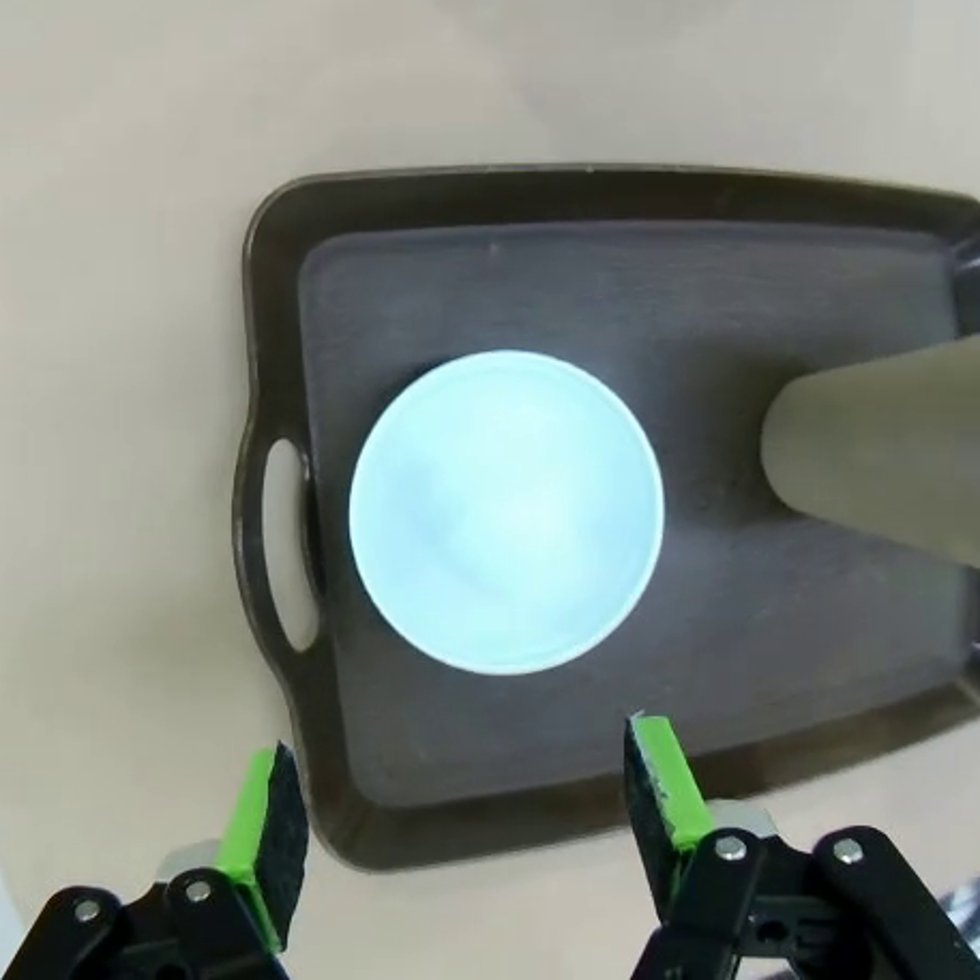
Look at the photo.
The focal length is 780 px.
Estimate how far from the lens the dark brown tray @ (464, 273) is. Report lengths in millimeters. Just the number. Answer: 320
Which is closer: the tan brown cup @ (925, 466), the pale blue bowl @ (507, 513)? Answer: tan brown cup
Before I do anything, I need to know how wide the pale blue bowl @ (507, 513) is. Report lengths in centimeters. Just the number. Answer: 11.4
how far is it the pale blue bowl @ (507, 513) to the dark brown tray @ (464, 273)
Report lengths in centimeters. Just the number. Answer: 10.2
